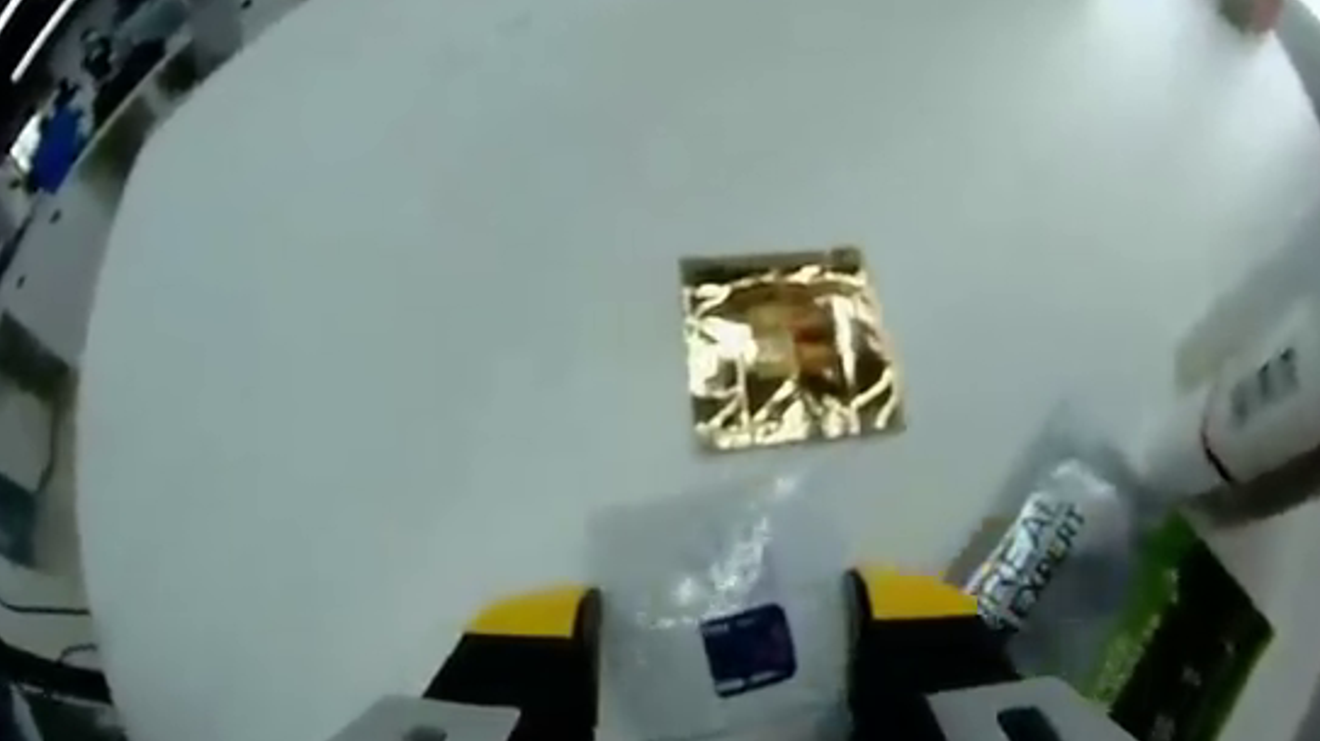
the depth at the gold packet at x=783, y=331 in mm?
About 159 mm.
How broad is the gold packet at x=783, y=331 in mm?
About 62 mm.
